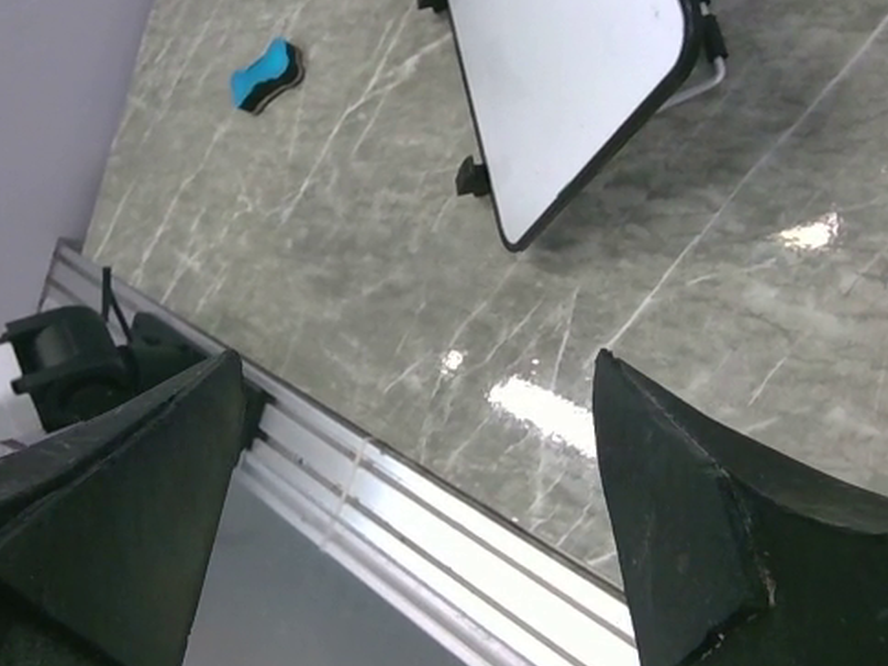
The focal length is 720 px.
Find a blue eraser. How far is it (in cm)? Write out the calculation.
Position in the image: (276, 70)
Edges: (233, 103), (300, 51)
Span in the image = sqrt((300 - 233)^2 + (103 - 51)^2) = 85 px
True span: about 7.5 cm
Distance from the camera = focal length * true span / span in the image = 720 * 7.5 / 85 = 63.5 cm
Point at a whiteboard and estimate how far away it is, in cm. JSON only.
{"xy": [569, 11], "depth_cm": 33.5}
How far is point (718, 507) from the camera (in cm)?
8.1
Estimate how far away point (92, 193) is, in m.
0.826
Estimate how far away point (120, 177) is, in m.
0.767
